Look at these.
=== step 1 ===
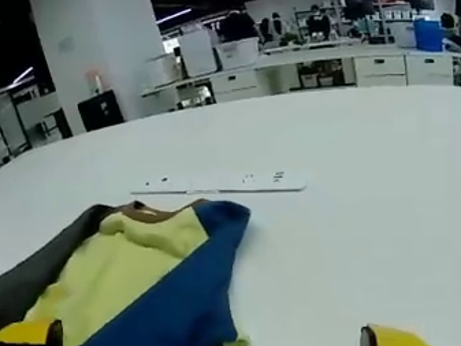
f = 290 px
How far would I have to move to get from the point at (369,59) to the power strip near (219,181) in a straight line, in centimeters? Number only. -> 194.6
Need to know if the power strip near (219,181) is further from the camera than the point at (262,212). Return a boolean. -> true
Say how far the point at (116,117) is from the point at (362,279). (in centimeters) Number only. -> 277.3
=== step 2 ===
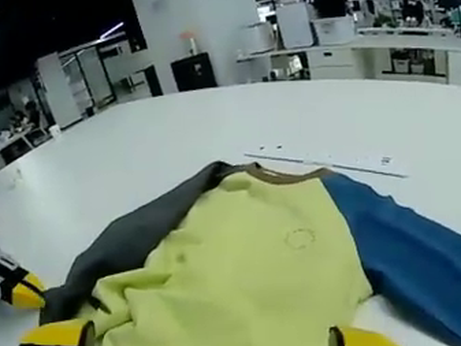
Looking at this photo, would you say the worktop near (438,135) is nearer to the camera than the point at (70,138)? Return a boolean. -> true
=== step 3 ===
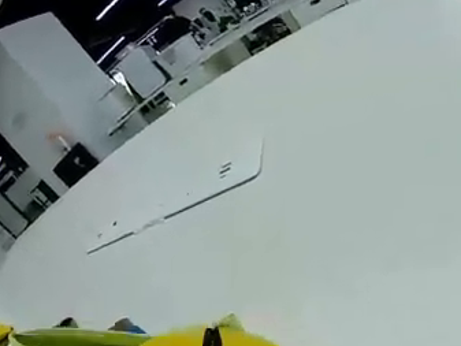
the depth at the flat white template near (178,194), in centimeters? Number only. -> 34.1
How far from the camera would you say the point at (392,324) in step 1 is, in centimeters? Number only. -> 16.3
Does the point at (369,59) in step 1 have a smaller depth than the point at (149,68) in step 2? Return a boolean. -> true
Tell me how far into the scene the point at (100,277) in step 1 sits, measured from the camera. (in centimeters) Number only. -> 27.7
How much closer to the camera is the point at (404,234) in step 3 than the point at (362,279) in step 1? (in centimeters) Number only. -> 8.3
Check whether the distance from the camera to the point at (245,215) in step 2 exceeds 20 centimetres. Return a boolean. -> true
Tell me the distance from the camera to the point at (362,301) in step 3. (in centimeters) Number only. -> 11.5
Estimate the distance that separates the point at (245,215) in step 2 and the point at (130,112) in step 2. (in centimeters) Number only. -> 114.4
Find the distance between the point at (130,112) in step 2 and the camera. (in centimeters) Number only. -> 132.6
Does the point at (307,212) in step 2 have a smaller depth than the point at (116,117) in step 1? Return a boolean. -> true
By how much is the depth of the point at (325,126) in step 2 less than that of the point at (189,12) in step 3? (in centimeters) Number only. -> 463.7
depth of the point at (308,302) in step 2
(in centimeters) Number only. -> 22.5
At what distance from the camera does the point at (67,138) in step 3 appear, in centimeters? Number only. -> 239.6
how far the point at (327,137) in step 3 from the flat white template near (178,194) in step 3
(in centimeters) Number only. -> 18.7
